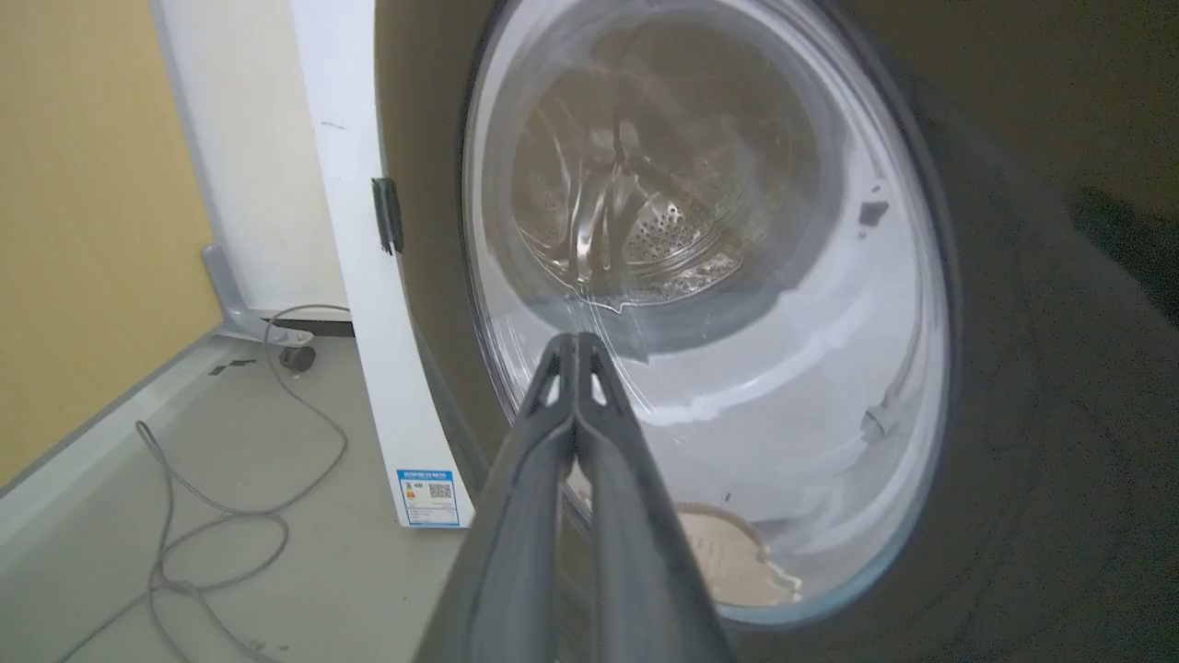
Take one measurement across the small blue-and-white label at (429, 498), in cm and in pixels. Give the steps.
Real size ≈ 7.1 cm
Endpoints: (402, 498), (456, 498)
Size in pixels = 456 − 402 = 54 px
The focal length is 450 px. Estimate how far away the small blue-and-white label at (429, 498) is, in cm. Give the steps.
Distance from the camera = focal length × real size ÷ size in pixels = 450 × 7.1 ÷ 54 = 59.2 cm
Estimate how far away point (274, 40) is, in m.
0.769
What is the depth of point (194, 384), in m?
0.921
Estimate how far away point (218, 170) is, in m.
0.882
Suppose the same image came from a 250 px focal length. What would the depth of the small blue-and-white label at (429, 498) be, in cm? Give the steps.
Distance from the camera = focal length × real size ÷ size in pixels = 250 × 7.1 ÷ 54 = 32.9 cm
